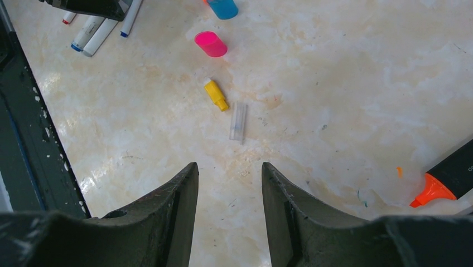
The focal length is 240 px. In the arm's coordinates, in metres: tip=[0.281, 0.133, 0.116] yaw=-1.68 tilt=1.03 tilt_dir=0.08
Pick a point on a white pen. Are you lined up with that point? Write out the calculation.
White pen: at (129, 21)
Spot straight below the gripper: (262, 167)
Offset right in the image ≈ -0.175 m
Offset up in the image ≈ 0.192 m
Image right, in the arm's axes = (cos(yaw), sin(yaw)) = (cos(-1.68), sin(-1.68)) = (-0.109, -0.994)
Image up, in the arm's axes = (-sin(yaw), cos(yaw)) = (0.994, -0.109)
Move = offset right × image right + offset up × image up = -0.175 × (-0.109, -0.994) + 0.192 × (0.994, -0.109) = (0.210, 0.153) m
New position = tip + move = (0.281, 0.133) + (0.210, 0.153) = (0.491, 0.286) m
Distance to move = √(0.210² + 0.153²) = 0.260 m
Lined up (within 0.02 m)? 0.260 ≥ 0.02, so no
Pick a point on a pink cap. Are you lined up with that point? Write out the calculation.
Pink cap: at (207, 40)
Spot straight below the gripper: (262, 167)
Offset right in the image ≈ -0.050 m
Offset up in the image ≈ 0.130 m
Image right, in the arm's axes = (cos(yaw), sin(yaw)) = (cos(-1.68), sin(-1.68)) = (-0.109, -0.994)
Image up, in the arm's axes = (-sin(yaw), cos(yaw)) = (0.994, -0.109)
Move = offset right × image right + offset up × image up = -0.050 × (-0.109, -0.994) + 0.130 × (0.994, -0.109) = (0.135, 0.036) m
New position = tip + move = (0.281, 0.133) + (0.135, 0.036) = (0.416, 0.169) m
Distance to move = √(0.135² + 0.036²) = 0.140 m
Lined up (within 0.02 m)? 0.140 ≥ 0.02, so no
